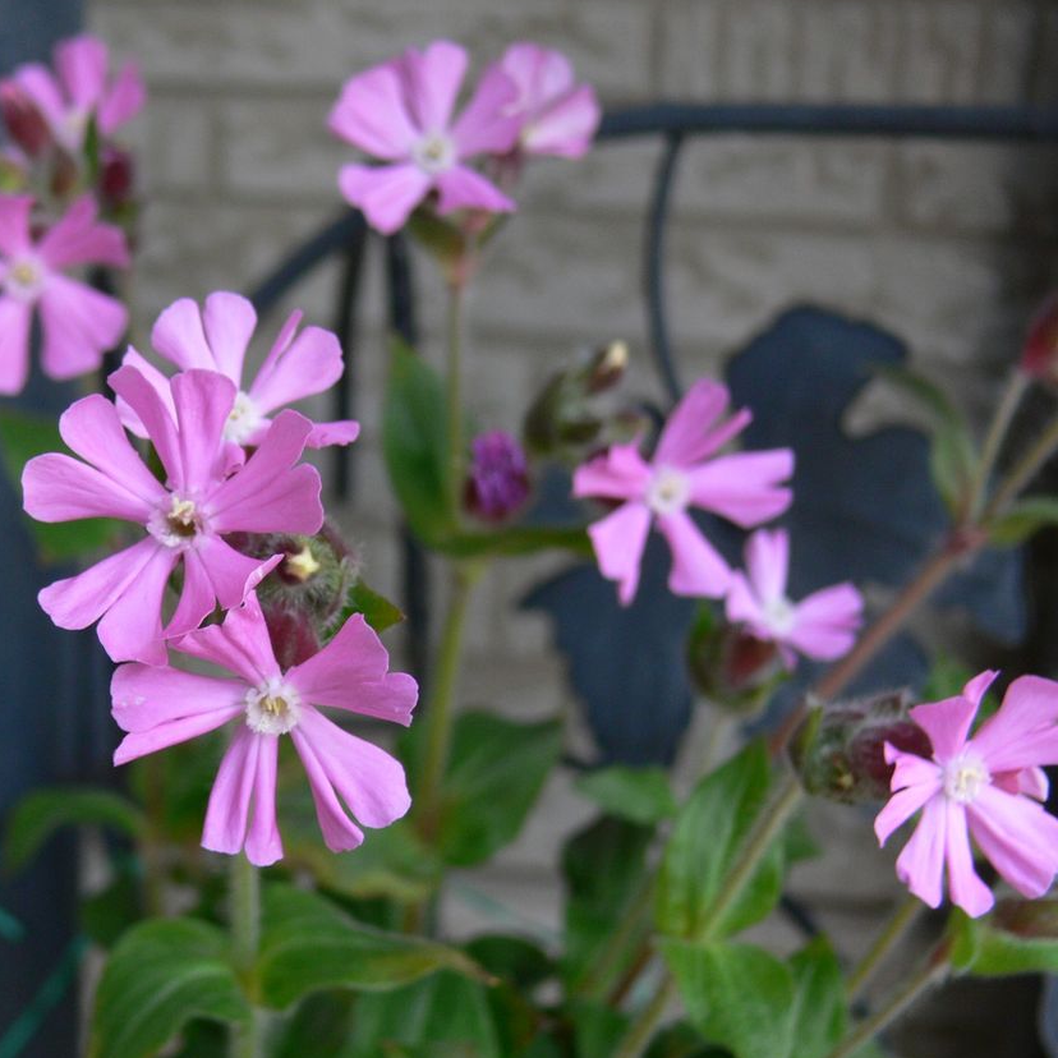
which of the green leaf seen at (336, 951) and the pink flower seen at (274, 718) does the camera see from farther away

The farther one is the green leaf.

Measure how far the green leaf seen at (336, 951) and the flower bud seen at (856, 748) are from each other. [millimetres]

They're about 52 millimetres apart.

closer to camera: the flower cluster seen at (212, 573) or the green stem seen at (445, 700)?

The nearer one is the flower cluster.

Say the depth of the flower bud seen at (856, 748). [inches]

Close to 7.2 inches.

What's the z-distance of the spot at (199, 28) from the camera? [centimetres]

That's 33.4 centimetres.

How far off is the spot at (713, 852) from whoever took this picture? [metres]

Depth: 0.203 metres.

